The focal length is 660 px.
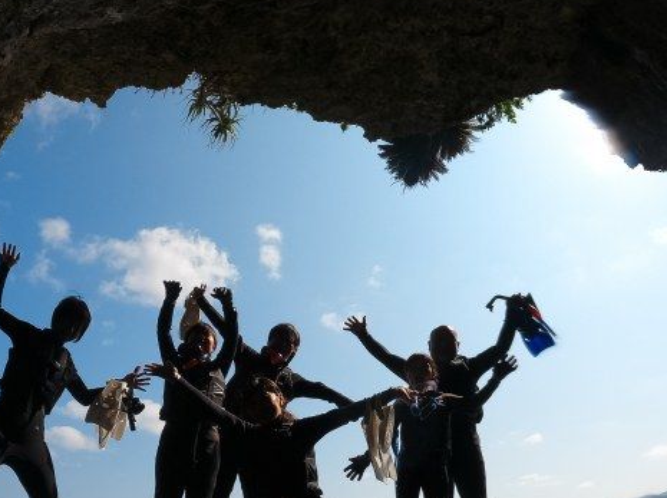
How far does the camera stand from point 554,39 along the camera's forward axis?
651 cm

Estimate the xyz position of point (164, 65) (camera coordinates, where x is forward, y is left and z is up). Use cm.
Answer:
(625, 157, 167)

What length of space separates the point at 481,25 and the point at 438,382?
3.29 m

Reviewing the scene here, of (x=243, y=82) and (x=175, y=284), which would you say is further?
(x=243, y=82)

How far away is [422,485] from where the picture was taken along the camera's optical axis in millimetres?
6235

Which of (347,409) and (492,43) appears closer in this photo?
(347,409)

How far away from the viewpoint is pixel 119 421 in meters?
5.95

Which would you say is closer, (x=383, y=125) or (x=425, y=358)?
(x=425, y=358)

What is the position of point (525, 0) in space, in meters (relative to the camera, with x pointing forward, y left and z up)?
(6.05, -1.65, 2.11)

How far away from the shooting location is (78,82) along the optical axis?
628cm

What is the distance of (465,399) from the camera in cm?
619

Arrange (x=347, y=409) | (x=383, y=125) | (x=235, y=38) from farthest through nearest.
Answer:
(x=383, y=125), (x=235, y=38), (x=347, y=409)

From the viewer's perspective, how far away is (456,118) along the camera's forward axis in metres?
7.40

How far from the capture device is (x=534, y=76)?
685 centimetres

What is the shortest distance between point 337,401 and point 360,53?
3.23 meters

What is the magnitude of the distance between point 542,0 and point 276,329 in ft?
12.0

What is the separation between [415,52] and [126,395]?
4173 millimetres

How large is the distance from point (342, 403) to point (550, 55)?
3.87 meters

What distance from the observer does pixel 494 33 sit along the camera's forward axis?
20.8 feet

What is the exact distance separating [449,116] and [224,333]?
342 cm

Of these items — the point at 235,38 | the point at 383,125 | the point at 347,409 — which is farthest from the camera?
the point at 383,125

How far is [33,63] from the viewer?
18.6 ft

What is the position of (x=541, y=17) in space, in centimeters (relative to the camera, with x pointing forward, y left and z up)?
(625, -184, 203)
